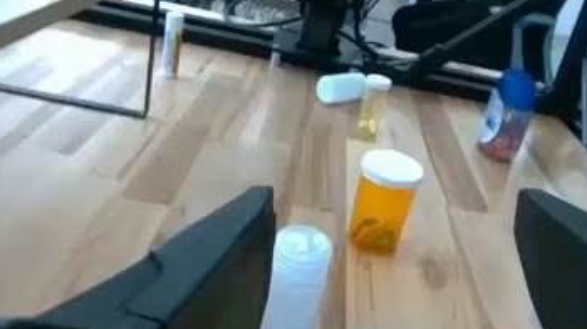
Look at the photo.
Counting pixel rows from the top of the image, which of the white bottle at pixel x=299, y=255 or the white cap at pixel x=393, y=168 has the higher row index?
the white bottle

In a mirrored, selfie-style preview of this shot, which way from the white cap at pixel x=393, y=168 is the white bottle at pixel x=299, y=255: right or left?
right

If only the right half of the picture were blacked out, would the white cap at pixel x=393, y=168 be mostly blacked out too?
yes

